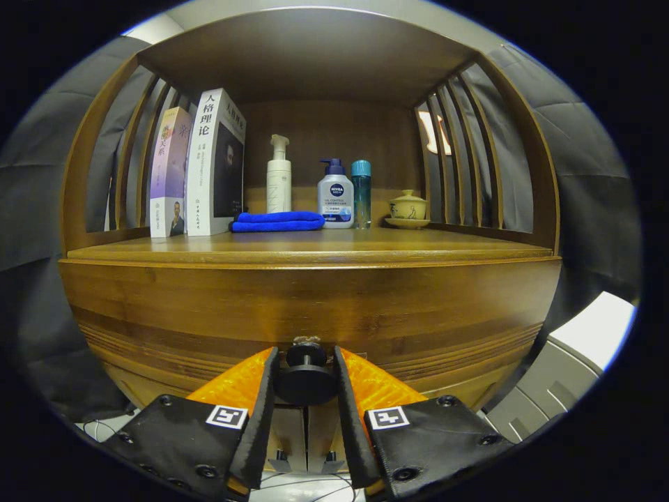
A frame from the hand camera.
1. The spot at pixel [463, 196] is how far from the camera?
Roughly 0.354 m.
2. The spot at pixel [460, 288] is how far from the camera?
Roughly 0.155 m.
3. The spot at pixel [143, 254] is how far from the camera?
Roughly 0.135 m.
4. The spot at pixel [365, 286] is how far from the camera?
Roughly 0.148 m.
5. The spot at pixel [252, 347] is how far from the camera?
Roughly 0.138 m.
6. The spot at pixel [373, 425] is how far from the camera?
Roughly 0.052 m.
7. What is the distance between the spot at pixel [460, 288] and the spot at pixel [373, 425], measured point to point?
Roughly 0.136 m.
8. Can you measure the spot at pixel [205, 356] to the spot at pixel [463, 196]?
Roughly 0.447 m.
